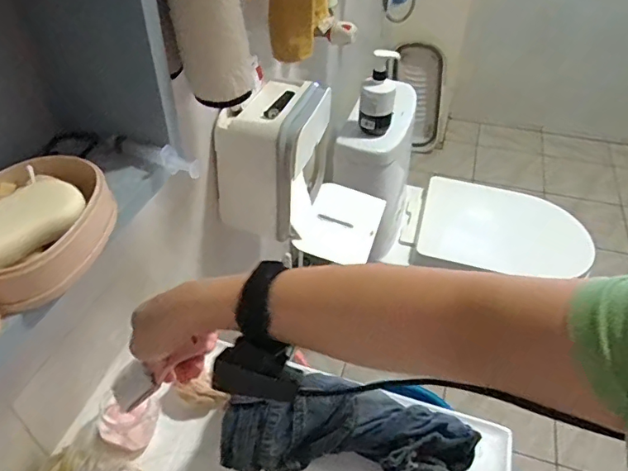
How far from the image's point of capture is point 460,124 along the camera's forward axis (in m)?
2.384

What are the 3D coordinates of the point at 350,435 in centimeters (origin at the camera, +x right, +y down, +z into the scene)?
(3.8, 20.9, 53.9)

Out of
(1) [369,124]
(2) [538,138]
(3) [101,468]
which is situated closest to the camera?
(3) [101,468]

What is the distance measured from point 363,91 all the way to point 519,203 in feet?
2.019

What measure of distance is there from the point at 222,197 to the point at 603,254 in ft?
5.167

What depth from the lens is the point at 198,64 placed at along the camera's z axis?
1.338 ft

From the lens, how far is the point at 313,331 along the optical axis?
1.241 ft

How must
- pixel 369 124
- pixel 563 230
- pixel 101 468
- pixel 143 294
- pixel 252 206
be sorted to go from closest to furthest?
pixel 101 468 → pixel 143 294 → pixel 252 206 → pixel 369 124 → pixel 563 230

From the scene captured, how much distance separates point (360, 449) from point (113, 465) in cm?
25.7

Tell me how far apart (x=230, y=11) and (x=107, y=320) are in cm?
43.0

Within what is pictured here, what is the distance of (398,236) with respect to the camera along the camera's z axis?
4.657ft

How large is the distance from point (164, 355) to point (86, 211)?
0.179m

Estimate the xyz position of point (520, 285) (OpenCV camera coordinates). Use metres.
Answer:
(0.129, 0.031, 0.321)

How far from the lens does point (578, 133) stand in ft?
7.912

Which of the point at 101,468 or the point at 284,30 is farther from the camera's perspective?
the point at 284,30

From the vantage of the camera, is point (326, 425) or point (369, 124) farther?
point (369, 124)

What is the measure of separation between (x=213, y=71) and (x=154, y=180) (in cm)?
10.3

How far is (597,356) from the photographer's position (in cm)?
25.4

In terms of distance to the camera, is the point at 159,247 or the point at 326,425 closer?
the point at 326,425

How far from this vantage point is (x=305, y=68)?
130.8 centimetres

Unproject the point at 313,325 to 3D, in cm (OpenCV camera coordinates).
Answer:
(0.0, 6.7, 37.6)

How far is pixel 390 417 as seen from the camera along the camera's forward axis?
1.783ft

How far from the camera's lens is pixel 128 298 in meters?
0.650
